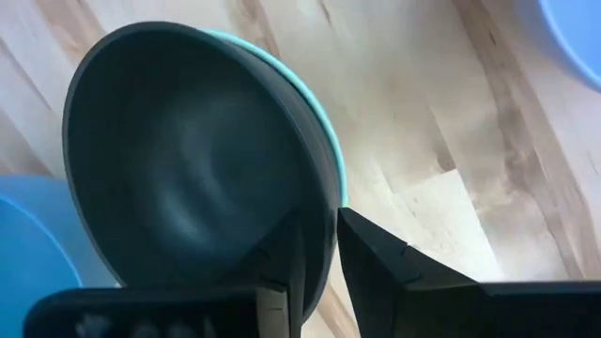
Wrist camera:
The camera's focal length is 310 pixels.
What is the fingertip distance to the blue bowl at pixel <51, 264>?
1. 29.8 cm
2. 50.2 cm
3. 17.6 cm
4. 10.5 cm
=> 1.
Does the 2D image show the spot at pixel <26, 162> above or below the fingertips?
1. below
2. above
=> 2.
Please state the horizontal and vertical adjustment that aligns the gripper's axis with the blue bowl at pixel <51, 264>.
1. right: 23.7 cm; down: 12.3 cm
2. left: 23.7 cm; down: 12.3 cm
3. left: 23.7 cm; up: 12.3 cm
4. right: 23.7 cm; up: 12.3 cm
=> 2.
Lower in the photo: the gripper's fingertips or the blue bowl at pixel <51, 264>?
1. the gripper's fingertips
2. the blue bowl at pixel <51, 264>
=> 2.
